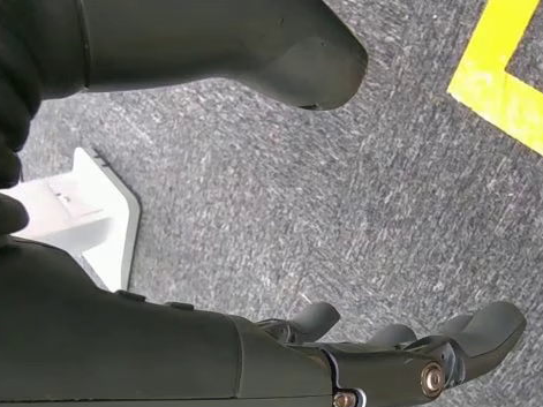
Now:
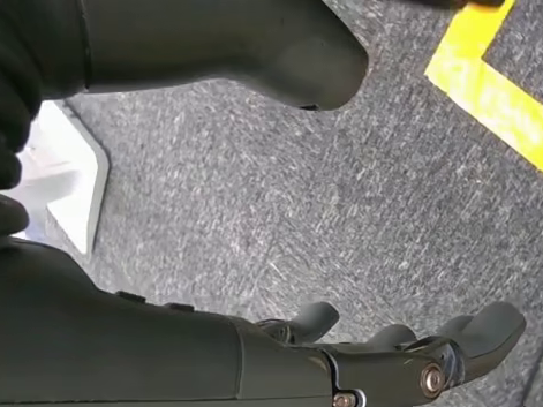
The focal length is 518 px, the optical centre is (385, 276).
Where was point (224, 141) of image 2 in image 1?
[250, 176]
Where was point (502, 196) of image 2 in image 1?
[536, 207]
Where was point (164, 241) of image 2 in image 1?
[195, 280]
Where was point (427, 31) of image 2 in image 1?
[446, 49]
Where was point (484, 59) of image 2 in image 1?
[508, 70]
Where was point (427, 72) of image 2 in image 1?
[449, 89]
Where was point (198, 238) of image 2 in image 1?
[229, 274]
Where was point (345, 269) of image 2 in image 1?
[378, 295]
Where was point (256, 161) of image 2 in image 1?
[283, 194]
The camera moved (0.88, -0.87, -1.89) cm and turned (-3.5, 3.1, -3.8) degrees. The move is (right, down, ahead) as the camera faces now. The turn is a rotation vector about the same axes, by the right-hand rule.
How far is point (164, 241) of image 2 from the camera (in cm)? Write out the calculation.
Same point in image 1: (195, 280)
Lens distortion: small
Without the rotation = (195, 280) rotated by (3.5, -3.1, 3.8) degrees = (163, 234)
Parallax in y = 234 - 241 = -7 px, too small to triangulate
Estimated depth ≈ 87.6 cm
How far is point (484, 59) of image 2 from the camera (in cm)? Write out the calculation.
Same point in image 1: (508, 70)
Lens distortion: small
Without the rotation = (508, 70) rotated by (3.5, -3.1, 3.8) degrees = (496, 43)
Parallax in y = 43 - 59 = -16 px
Pixels from centre = 43 - 276 = -233 px
Depth = (focal length * move down - pixels from centre * move ahead) / parallax = (518 * (-0.87) - (-233) * (-1.89)) / (-16) = (-450.66 - 440.37) / (-16) = -891.03 / (-16) = 55.7 cm
